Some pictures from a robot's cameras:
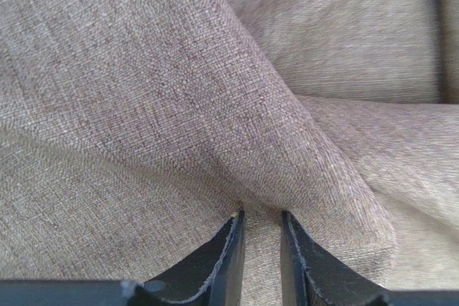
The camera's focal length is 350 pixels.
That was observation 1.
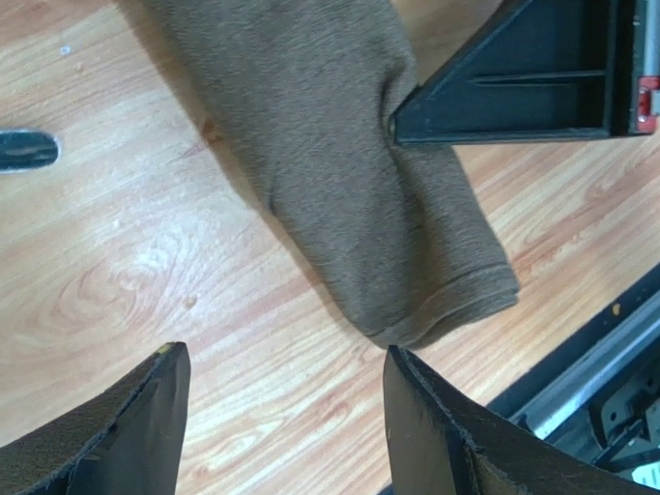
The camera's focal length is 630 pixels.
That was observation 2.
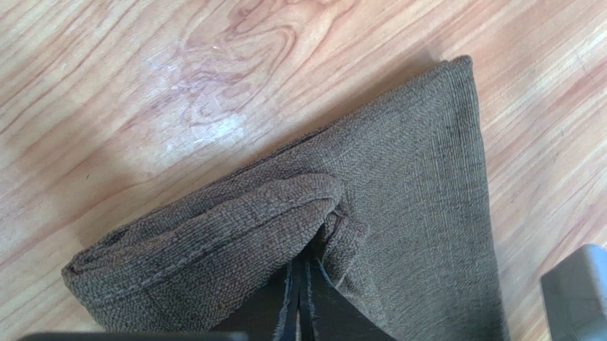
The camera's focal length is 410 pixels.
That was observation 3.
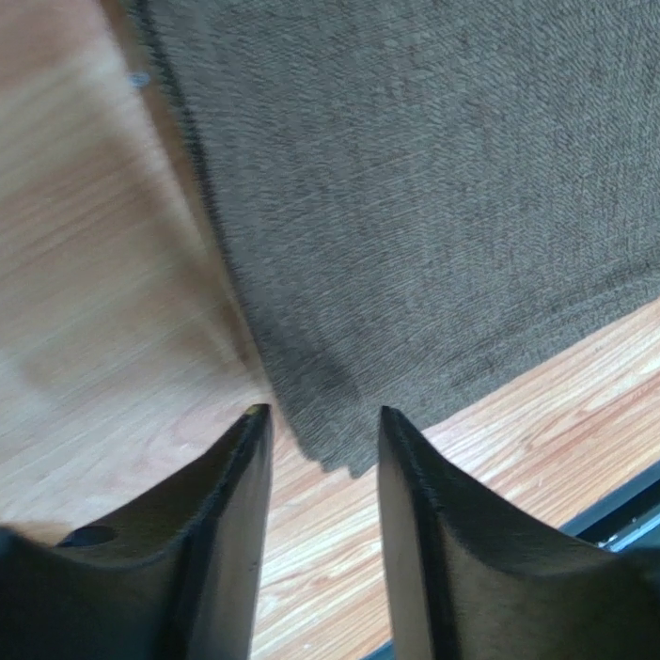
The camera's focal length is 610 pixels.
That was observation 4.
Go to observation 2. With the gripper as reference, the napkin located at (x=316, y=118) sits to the right.
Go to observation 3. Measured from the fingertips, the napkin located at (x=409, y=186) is 5.9 centimetres away.
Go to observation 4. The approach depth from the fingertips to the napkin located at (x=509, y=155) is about 5.0 centimetres.
